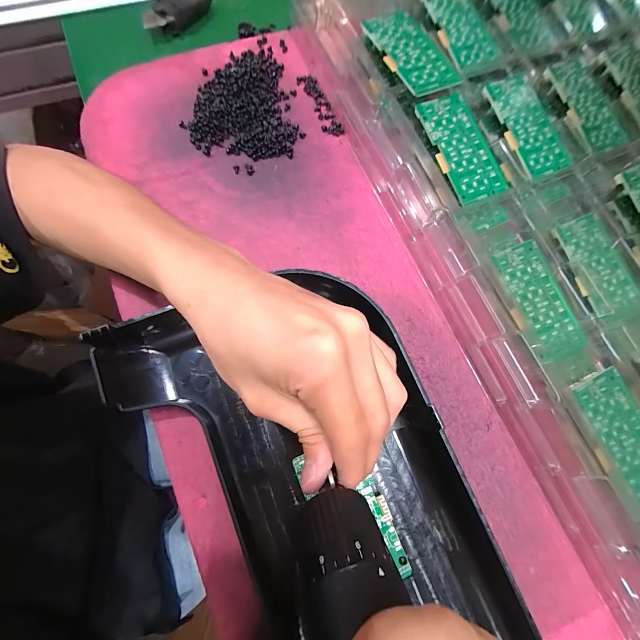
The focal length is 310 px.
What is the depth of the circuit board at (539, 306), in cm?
24.3
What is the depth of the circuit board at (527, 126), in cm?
26.6
